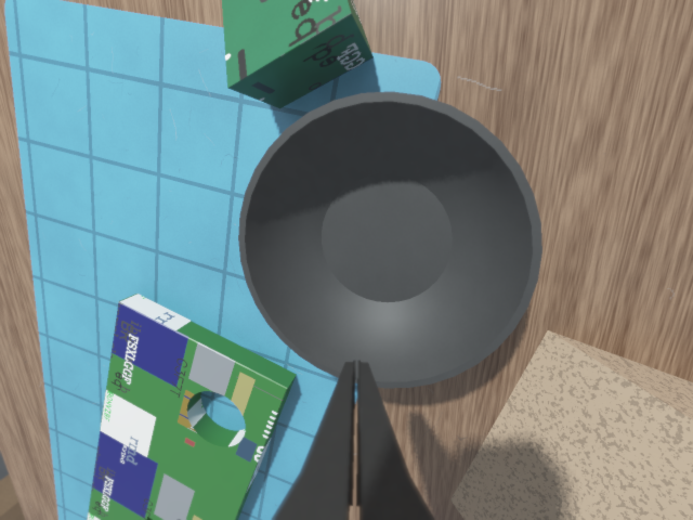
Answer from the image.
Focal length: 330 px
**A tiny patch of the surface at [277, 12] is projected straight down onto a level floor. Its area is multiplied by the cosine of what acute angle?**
33°

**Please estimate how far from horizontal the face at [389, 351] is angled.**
55°

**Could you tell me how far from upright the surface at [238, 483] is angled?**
90°

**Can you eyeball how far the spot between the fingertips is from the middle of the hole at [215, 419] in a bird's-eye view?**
5 inches

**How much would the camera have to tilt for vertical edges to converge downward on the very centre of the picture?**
21°

